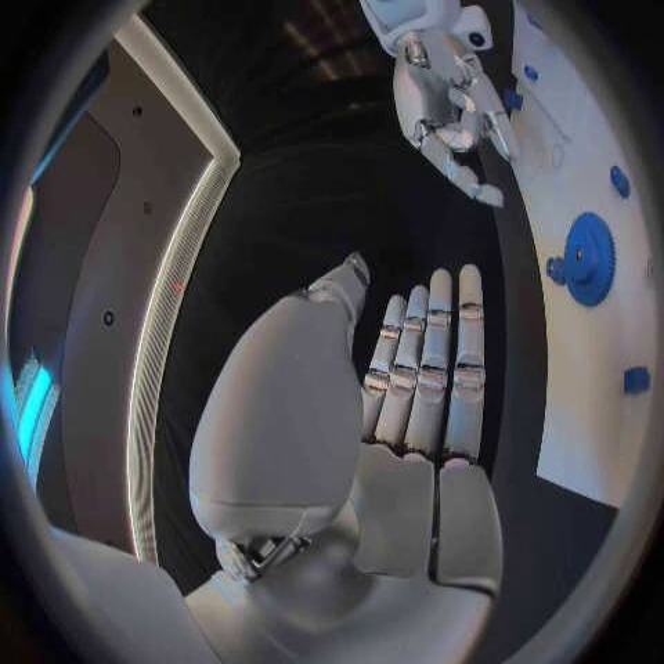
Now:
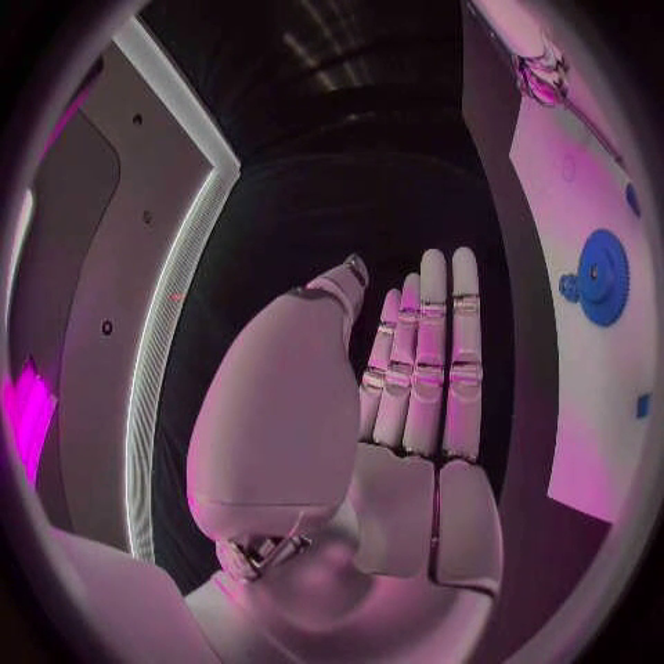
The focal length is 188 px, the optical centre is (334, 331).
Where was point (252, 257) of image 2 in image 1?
[252, 247]
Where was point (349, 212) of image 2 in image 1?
[349, 202]
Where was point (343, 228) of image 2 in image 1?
[343, 218]
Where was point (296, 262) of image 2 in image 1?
[296, 251]
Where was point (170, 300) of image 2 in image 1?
[170, 291]
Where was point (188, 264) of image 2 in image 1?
[189, 254]
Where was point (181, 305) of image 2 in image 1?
[182, 295]
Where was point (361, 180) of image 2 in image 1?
[362, 170]
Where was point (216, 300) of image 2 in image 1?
[217, 289]
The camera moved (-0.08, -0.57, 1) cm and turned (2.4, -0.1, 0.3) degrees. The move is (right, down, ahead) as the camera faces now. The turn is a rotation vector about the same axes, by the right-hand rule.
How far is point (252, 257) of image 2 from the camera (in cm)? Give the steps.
Same point in image 1: (252, 247)
Lens distortion: too large to triangulate
Estimated depth ≈ 83.4 cm
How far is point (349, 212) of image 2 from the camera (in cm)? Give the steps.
Same point in image 1: (349, 202)
Lens distortion: too large to triangulate
Estimated depth ≈ 74.0 cm
